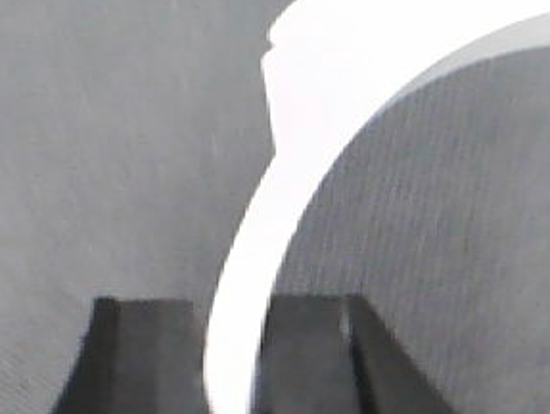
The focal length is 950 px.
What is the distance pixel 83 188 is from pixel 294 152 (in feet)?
0.457

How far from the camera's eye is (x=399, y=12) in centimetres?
13.0

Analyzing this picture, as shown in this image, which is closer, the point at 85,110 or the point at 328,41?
the point at 328,41

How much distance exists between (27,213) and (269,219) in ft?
0.486

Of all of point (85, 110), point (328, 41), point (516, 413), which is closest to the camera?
point (328, 41)

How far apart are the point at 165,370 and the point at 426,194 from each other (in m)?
0.155

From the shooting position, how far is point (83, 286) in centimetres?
24.2

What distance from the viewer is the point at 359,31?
13.2 cm

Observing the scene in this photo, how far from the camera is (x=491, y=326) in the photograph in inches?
9.38

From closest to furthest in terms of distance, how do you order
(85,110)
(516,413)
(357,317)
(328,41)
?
1. (357,317)
2. (328,41)
3. (516,413)
4. (85,110)

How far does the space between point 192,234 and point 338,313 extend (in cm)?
13.8

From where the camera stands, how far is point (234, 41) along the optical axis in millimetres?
261

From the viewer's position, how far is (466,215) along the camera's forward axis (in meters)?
0.246

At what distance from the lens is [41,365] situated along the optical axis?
23.6cm

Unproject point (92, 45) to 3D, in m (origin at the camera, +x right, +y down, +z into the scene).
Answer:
(-0.051, -0.045, 0.261)

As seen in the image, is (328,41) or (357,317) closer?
(357,317)

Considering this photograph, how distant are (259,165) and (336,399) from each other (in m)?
0.154

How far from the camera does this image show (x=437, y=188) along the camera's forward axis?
249mm

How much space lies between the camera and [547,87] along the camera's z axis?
0.256 metres

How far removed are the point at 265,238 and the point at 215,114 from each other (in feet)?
0.481

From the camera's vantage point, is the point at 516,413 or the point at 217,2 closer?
the point at 516,413

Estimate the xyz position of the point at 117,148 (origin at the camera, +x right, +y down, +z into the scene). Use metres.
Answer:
(-0.042, -0.016, 0.252)

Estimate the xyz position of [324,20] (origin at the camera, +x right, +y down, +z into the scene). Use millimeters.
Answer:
(7, -28, 139)
